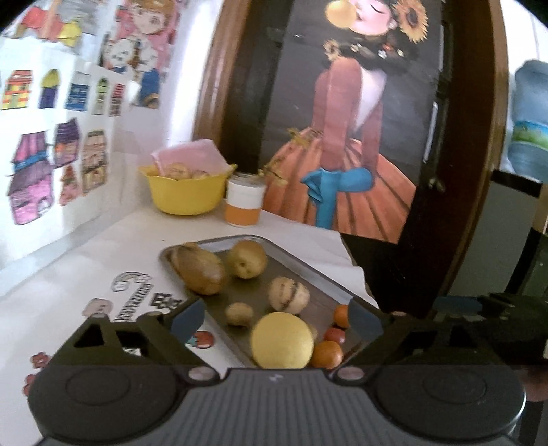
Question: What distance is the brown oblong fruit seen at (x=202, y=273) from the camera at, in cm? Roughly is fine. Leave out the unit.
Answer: 28

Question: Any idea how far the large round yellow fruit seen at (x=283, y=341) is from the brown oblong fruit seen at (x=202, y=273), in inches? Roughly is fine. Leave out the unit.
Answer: 5

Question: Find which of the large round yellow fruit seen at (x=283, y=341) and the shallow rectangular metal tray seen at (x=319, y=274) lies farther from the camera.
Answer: shallow rectangular metal tray

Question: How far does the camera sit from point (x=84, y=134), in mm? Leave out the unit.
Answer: 276

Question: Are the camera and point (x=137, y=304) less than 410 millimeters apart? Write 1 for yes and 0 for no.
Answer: 1

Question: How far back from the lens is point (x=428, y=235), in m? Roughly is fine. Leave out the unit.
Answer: 0.89

